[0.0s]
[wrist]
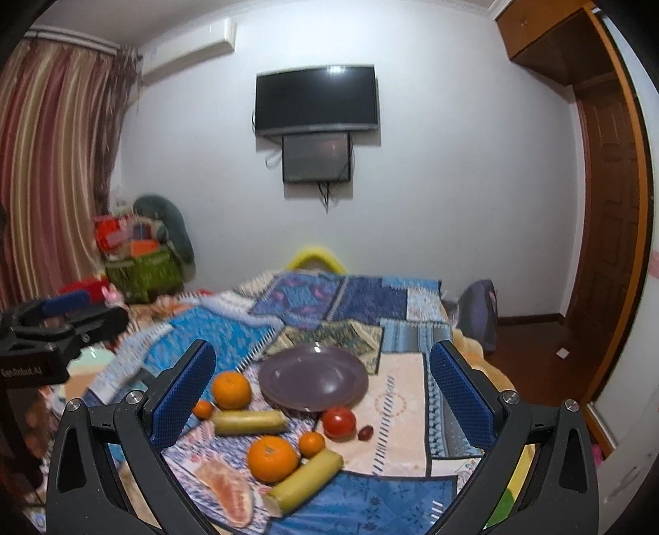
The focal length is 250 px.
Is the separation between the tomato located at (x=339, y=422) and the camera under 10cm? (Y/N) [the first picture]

N

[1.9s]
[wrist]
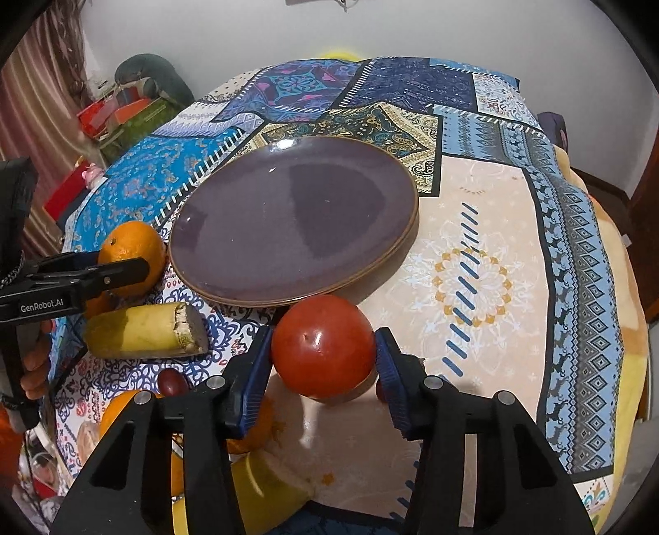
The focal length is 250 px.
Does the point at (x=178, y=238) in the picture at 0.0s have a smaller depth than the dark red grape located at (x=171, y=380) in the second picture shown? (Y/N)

N

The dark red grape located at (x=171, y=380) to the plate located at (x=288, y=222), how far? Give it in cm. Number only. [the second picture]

14

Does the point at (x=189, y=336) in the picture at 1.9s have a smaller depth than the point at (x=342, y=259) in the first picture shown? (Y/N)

Y

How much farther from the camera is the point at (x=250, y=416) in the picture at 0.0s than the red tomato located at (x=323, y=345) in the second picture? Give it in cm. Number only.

21

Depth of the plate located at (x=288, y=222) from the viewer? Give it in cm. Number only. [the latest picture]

19

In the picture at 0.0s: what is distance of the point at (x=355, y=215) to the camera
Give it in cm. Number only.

147

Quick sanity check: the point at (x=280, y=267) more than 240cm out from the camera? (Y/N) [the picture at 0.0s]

N

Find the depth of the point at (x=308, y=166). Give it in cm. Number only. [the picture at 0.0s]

134

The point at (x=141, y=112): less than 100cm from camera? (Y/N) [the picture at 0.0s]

N

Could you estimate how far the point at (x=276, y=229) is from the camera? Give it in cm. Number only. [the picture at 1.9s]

19

